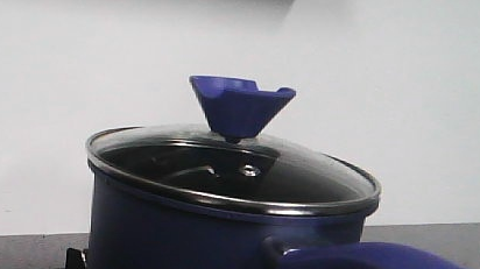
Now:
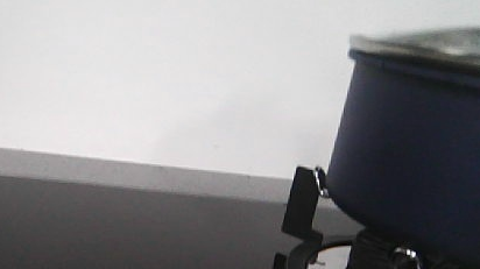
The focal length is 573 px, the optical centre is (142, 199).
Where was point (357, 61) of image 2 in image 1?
[94, 172]
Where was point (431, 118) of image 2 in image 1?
[150, 231]
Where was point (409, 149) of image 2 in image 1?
[138, 256]
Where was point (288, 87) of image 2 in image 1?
[71, 149]
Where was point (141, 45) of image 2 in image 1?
out of view
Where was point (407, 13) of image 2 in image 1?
[169, 76]
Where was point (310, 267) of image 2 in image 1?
out of view
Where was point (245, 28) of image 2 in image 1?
[21, 97]
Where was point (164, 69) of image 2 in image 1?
out of view
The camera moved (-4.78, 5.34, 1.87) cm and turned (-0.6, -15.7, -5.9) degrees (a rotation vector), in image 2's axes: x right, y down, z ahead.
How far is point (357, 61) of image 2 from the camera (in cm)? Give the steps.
Same point in image 1: (94, 172)
Lens distortion: small
With the camera's turn undone = (94, 172) rotated by (0.6, 15.7, 5.9) degrees = (256, 169)
Shift in y = 169 − 61 = 108 px
Pixels from centre = 169 − 199 = -30 px
Depth = (focal length × move down − pixels from centre × move ahead) ÷ shift = (573 × 5.34 − (-30) × 1.87) ÷ 108 = (3059.82 − (-56.1)) ÷ 108 = 3115.92 ÷ 108 = 28.9 cm
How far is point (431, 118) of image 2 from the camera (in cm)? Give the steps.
Same point in image 1: (150, 231)
Lens distortion: small
With the camera's turn undone = (150, 231) rotated by (0.6, 15.7, 5.9) degrees = (308, 235)
Shift in x = 308 − 431 = -123 px
Pixels from centre = 308 − 142 = 166 px
Depth = (focal length × move right − pixels from centre × move ahead) ÷ shift = (573 × (-4.78) − 166 × 1.87) ÷ (-123) = (-2738.94 − 310.42) ÷ (-123) = -3049.36 ÷ (-123) = 24.8 cm
